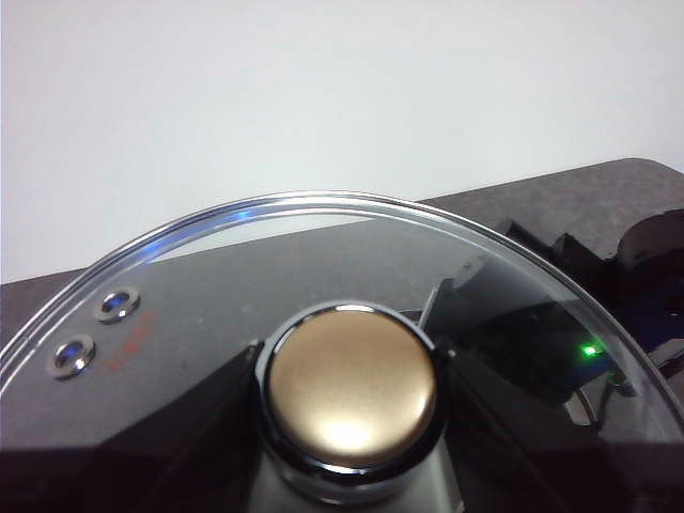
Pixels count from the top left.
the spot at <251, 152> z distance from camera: 31.8 in
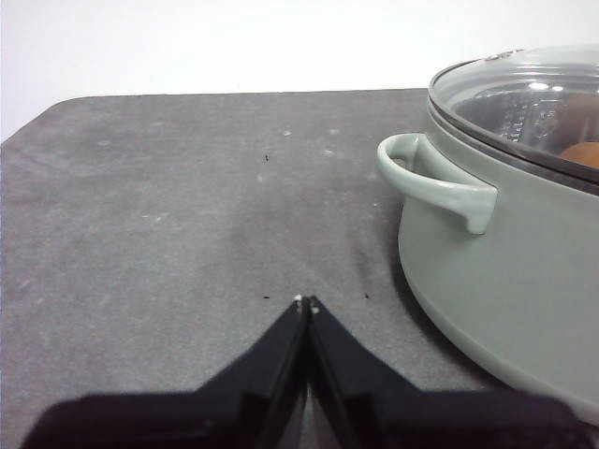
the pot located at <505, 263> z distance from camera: 8.0 in
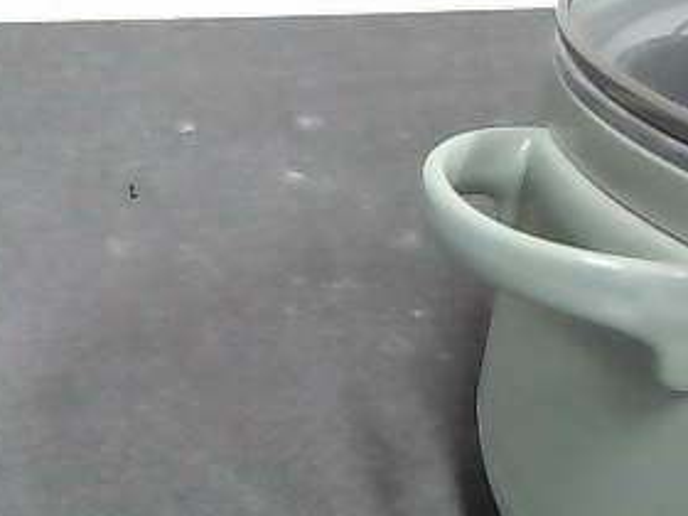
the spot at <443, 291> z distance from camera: 17.8 in
